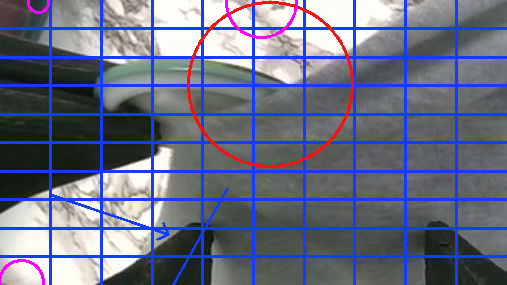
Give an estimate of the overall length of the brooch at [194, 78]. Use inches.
1.4 inches

